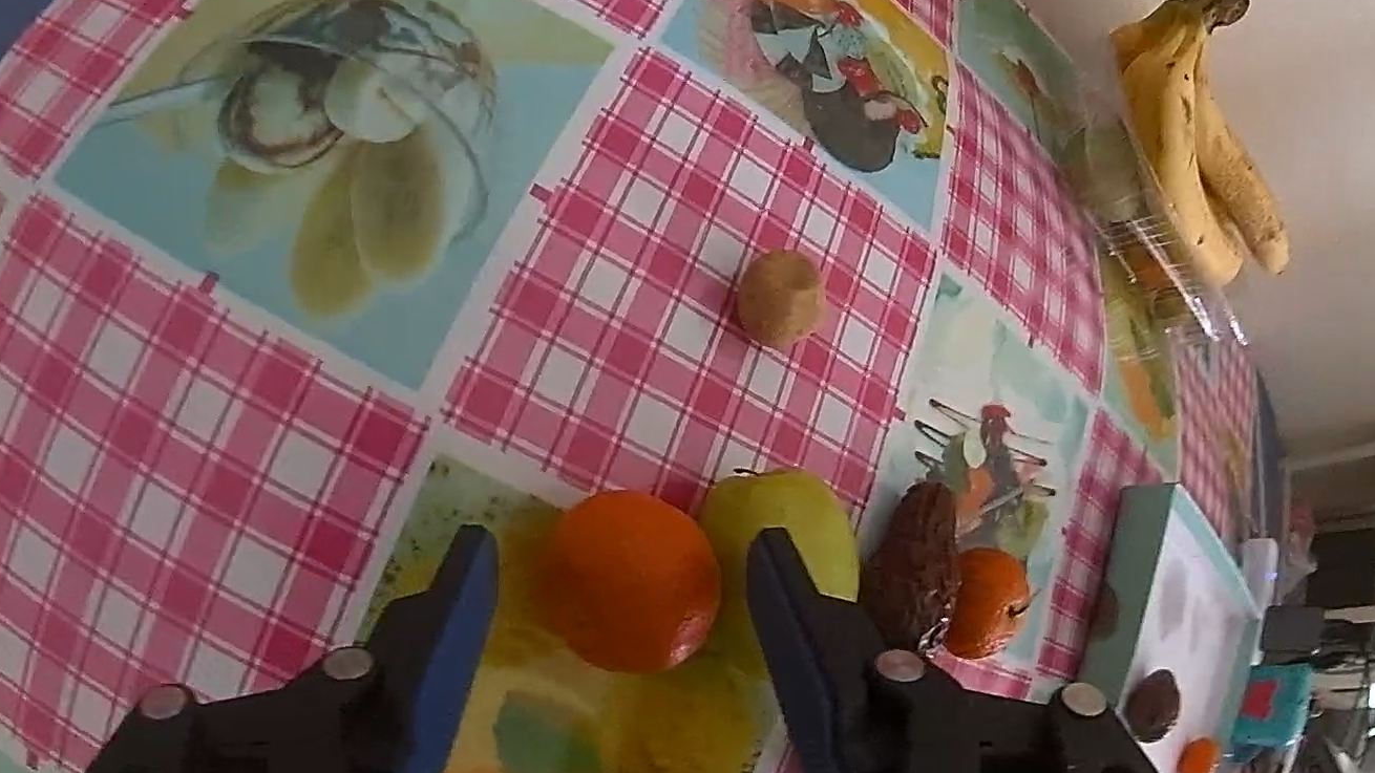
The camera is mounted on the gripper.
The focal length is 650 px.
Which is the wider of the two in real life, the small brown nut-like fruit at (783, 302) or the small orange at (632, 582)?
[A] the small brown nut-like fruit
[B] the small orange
B
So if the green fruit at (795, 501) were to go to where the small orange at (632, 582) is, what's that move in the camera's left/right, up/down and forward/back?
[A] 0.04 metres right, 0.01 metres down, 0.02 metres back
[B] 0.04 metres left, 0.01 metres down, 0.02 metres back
B
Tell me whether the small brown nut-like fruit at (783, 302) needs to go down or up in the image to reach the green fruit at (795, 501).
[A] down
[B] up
A
